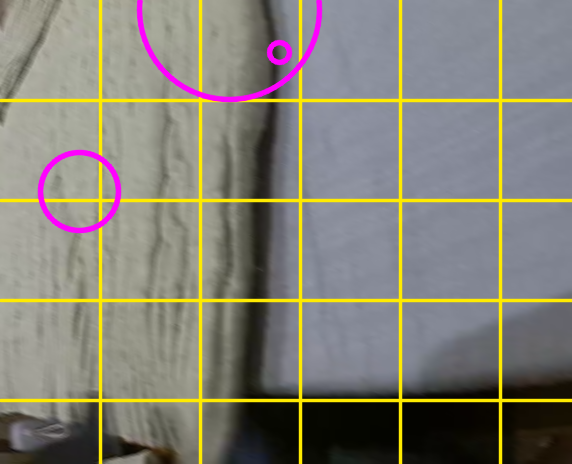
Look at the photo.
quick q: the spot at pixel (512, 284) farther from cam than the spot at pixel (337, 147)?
no
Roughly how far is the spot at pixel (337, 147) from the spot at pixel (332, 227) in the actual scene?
Somewhere around 0.017 meters.
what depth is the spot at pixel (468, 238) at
That's 0.078 meters.
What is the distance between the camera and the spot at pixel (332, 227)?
About 0.100 meters from the camera.
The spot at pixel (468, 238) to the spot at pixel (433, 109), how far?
That's roughly 0.025 meters.
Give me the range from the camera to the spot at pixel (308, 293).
Its depth is about 0.101 meters.
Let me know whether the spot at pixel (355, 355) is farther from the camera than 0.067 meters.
yes
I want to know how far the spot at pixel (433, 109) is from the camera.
That's 0.086 meters.
